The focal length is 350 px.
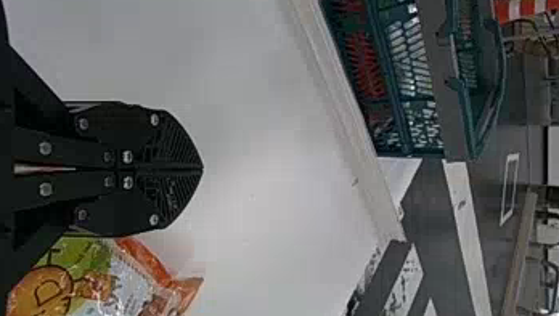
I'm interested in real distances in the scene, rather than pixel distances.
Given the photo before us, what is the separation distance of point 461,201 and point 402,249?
4.827 feet

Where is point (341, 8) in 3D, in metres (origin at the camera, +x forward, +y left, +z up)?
(0.430, -0.077, 0.185)

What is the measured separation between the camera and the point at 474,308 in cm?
414.7

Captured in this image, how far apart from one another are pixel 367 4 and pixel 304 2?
75 mm

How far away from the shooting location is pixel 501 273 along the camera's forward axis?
538.4 cm

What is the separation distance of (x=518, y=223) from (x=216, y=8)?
768.1 cm

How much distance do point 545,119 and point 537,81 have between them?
1144mm

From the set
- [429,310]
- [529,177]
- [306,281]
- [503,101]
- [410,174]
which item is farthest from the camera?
[529,177]

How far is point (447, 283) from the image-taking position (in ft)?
10.665

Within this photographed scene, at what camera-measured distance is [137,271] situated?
0.860 ft

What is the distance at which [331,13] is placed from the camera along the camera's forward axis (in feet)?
1.429

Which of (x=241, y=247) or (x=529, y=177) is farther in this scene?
(x=529, y=177)

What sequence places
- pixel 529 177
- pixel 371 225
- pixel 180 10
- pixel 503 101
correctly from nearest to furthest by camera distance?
pixel 180 10 < pixel 371 225 < pixel 503 101 < pixel 529 177

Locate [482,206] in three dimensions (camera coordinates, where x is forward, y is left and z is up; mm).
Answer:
(4179, -2556, -607)

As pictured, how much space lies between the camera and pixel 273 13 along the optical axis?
1.274 feet

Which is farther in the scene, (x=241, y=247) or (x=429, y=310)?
(x=429, y=310)

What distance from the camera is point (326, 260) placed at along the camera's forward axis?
18.82 inches

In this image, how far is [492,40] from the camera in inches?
19.91

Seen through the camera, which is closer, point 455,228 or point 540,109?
point 455,228

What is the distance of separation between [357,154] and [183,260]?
0.281 meters

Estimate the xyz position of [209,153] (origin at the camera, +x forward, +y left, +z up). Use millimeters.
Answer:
(336, 65, 4)

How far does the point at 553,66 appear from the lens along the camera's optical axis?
701.6 centimetres

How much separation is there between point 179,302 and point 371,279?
2.060 metres
